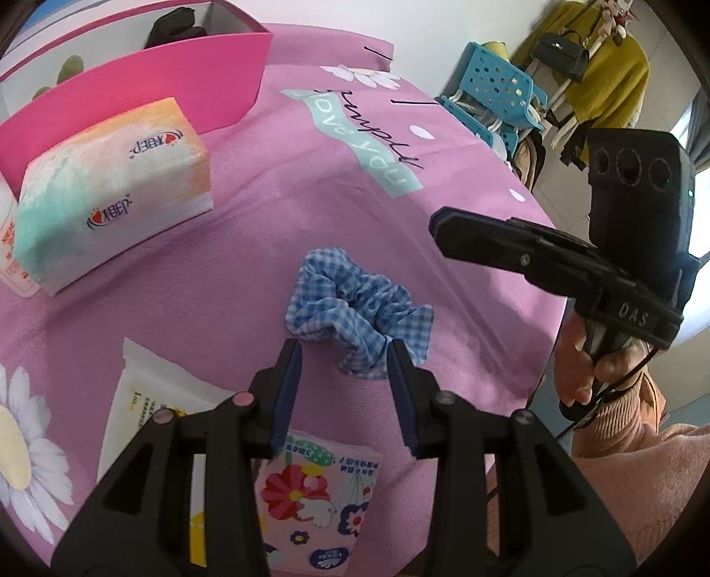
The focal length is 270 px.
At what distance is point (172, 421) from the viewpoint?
0.200ft

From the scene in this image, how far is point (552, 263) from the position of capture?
0.080m

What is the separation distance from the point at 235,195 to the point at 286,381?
0.131m

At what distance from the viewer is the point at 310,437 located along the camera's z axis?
0.334ft

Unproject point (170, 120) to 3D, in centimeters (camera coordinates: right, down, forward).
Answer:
(-10.1, -9.3, 11.5)

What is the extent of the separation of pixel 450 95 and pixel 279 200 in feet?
2.646

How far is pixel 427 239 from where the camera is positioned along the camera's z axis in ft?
0.696

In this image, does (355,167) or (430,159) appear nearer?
(355,167)

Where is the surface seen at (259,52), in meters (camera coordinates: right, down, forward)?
(-0.064, -0.171, 0.145)

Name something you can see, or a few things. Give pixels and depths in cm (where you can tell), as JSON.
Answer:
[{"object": "scrunchie", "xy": [355, 311]}, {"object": "table", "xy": [248, 266], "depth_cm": 15.2}]

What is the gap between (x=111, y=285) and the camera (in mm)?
114

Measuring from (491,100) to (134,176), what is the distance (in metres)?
0.833

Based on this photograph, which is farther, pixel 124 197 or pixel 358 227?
pixel 358 227

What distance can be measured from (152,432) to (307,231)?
0.146 metres

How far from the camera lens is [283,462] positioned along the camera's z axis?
3.60 inches

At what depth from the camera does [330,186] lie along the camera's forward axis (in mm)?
203

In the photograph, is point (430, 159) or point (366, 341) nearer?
point (366, 341)

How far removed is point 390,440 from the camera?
132mm
